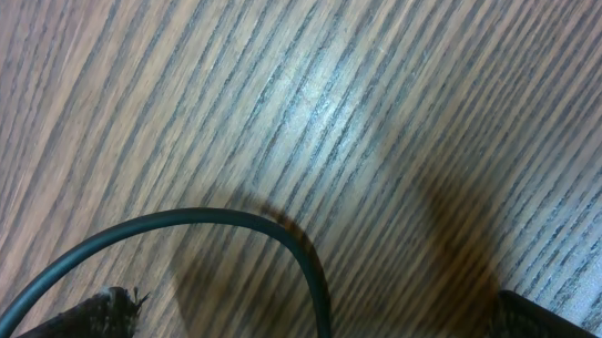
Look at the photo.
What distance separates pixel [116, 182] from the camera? Somewhere near 120 mm.
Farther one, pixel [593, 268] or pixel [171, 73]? That's pixel [171, 73].
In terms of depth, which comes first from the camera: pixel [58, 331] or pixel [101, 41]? Should be pixel [58, 331].
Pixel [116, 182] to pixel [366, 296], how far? Around 87 mm, point to point.
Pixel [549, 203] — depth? I'd estimate 88 mm.
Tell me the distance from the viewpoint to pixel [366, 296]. Pixel [366, 296] sits about 103 mm away.
